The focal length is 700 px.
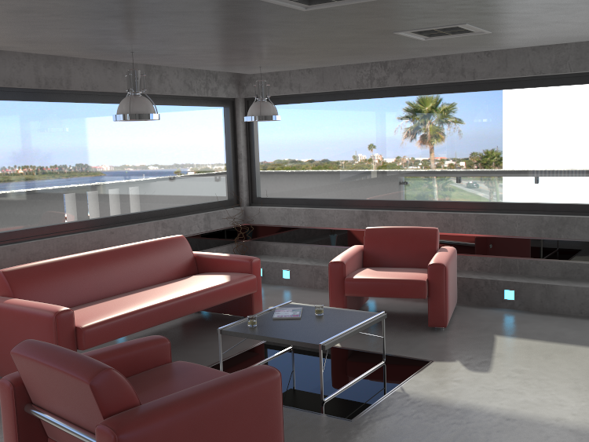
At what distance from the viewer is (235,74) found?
9.45 m

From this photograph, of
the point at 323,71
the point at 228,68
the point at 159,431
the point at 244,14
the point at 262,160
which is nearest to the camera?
the point at 159,431

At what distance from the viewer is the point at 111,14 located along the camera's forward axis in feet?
13.5

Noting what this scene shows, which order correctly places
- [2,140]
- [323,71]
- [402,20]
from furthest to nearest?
[323,71]
[2,140]
[402,20]

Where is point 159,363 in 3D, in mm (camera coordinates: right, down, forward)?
(-839, 886, 4348)

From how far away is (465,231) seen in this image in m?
7.98

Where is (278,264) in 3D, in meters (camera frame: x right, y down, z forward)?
(-0.21, 0.56, 9.03)

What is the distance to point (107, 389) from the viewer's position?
3159 mm

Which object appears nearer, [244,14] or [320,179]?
[244,14]

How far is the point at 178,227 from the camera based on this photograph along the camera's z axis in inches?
340

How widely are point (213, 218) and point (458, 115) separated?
3.38 metres

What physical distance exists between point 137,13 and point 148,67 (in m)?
4.12

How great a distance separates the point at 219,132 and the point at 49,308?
461 centimetres

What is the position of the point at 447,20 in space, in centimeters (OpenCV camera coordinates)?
(104, -136, 472)

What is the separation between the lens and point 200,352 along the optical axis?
20.6ft

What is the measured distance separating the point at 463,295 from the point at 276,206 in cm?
301

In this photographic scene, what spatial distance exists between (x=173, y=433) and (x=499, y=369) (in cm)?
320

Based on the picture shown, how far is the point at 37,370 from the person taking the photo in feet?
11.4

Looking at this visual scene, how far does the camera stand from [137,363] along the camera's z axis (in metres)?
4.23

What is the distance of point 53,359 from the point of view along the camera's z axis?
3368 mm

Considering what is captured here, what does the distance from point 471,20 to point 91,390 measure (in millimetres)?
3397

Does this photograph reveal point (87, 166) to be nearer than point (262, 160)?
Yes
